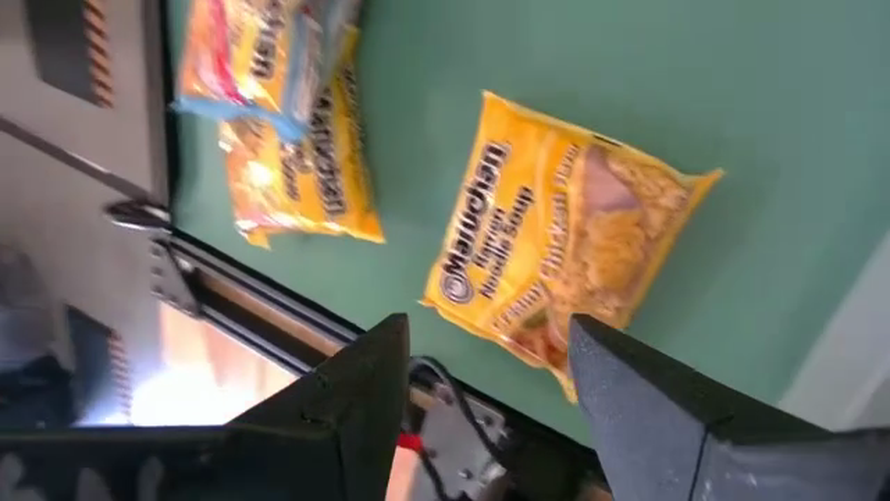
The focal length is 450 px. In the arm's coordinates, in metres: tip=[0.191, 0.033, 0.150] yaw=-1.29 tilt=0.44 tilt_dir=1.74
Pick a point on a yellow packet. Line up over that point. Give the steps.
Yellow packet: pixel (562, 244)
Spot straight below the gripper: (584, 221)
Error right in the image ≈ -0.010 m
Error up in the image ≈ -0.013 m
Image right, in the arm's axes = (cos(yaw), sin(yaw)) = (cos(-1.29), sin(-1.29)) = (0.277, -0.961)
Image up, in the arm's axes = (-sin(yaw), cos(yaw)) = (0.961, 0.277)
Move = error right × image right + error up × image up = -0.010 × (0.277, -0.961) + (-0.013) × (0.961, 0.277) = (-0.015, 0.006) m
Target = tip + move = (0.191, 0.033) + (-0.015, 0.006) = (0.176, 0.039) m
Distance to move = √((-0.015)² + 0.006²) = 0.016 m
Lined up before the move (within 0.02 m)? 0.016 < 0.02, so yes
